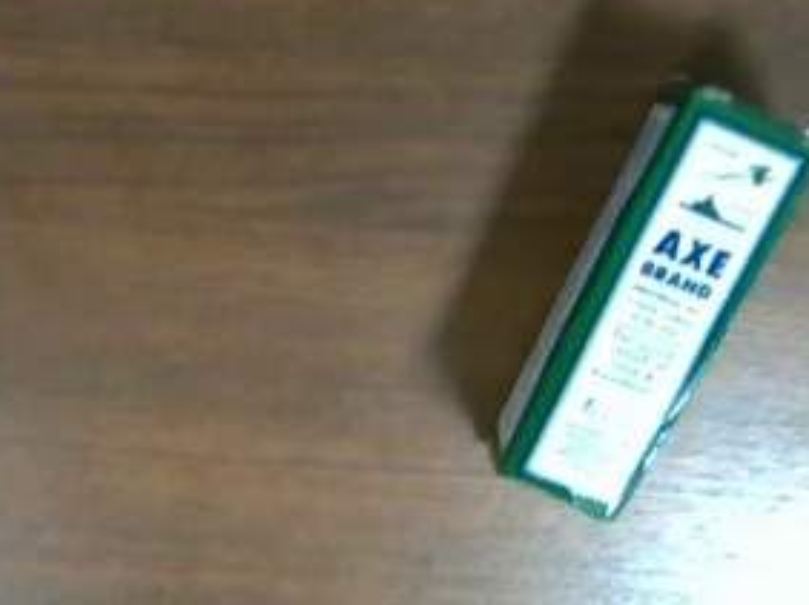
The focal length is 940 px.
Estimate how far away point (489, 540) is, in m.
0.242
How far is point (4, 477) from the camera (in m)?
0.227
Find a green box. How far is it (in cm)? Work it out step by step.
Pixel: (658, 299)
Edge pixels: (554, 494), (752, 105)
Apparent size = sqrt((752 - 554)^2 + (494 - 105)^2) = 436 px
True size ≈ 9.1 cm
Depth = focal length * true size / apparent size = 940 * 9.1 / 436 = 19.6 cm
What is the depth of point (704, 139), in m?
0.185
